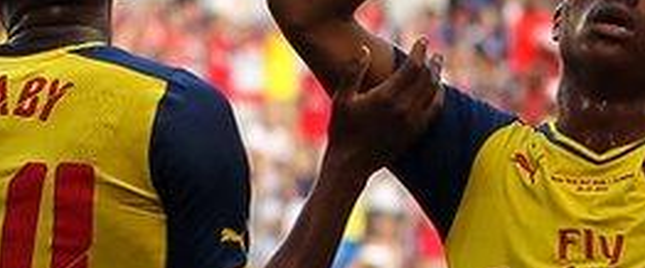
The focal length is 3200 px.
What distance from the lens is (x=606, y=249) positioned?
19.9 feet

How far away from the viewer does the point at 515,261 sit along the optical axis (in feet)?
20.1

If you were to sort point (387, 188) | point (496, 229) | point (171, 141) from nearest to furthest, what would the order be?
point (171, 141) < point (496, 229) < point (387, 188)

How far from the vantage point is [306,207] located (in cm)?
563

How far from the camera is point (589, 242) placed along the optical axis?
20.0 ft

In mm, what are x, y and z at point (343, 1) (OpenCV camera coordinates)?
(40, -257, 6178)

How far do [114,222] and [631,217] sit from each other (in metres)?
1.26

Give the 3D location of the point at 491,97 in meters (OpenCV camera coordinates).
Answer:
(1.31, -0.29, 24.92)

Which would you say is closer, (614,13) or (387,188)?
(614,13)

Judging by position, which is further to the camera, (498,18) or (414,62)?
(498,18)

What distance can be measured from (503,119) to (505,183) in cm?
19

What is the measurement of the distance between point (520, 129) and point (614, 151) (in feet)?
0.75

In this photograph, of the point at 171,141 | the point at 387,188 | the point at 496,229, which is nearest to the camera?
the point at 171,141

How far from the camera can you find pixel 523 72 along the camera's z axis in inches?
1020

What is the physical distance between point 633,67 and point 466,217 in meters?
0.44

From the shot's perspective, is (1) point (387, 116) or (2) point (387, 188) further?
(2) point (387, 188)

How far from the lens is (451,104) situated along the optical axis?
6308 millimetres

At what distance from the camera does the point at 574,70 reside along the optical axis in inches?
246

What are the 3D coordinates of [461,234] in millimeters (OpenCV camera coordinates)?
(273, 198, 6274)

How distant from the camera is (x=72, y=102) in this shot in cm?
534

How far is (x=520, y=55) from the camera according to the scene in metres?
26.8

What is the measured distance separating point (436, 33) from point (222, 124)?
21553mm

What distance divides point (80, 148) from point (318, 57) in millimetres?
997
